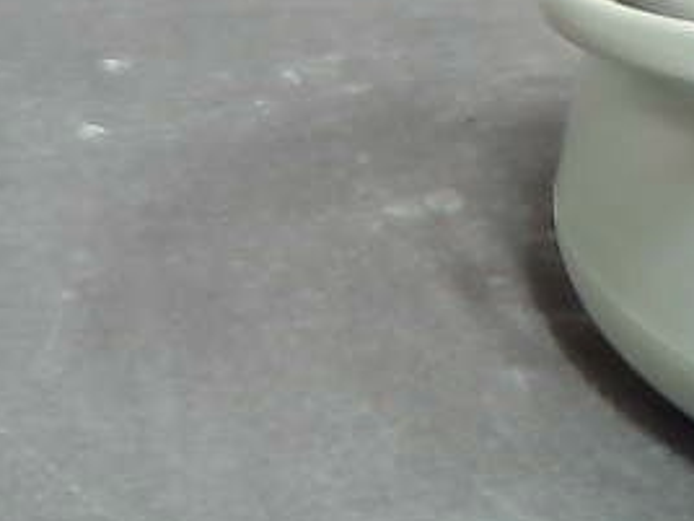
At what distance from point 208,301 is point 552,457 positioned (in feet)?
0.404

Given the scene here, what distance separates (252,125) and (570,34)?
0.807 feet

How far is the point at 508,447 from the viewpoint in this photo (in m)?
0.322

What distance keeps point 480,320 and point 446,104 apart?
0.167 meters

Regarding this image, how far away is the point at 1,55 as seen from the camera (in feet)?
1.796

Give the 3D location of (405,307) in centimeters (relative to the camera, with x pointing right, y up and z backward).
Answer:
(1.9, -1.5, -38.0)

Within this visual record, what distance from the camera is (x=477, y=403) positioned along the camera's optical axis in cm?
33.8

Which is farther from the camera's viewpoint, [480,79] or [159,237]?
[480,79]

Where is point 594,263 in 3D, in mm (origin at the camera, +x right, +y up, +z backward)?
(68, -1, -330)

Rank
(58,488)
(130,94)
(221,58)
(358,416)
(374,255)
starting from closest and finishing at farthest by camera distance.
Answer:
(58,488) < (358,416) < (374,255) < (130,94) < (221,58)

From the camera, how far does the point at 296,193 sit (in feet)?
1.457

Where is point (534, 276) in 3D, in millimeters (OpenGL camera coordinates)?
(63, -5, -400)

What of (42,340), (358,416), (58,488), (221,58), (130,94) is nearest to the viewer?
(58,488)

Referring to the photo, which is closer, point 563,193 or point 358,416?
point 358,416

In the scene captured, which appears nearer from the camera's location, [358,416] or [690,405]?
[690,405]

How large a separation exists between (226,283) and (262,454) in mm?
88

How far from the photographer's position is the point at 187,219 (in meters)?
0.424

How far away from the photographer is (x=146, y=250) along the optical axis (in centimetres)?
40.3

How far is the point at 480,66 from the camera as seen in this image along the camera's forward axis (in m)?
0.559

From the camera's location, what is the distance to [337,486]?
30.5cm

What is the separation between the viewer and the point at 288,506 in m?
0.297

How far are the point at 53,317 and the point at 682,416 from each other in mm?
191

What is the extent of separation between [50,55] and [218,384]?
0.888ft
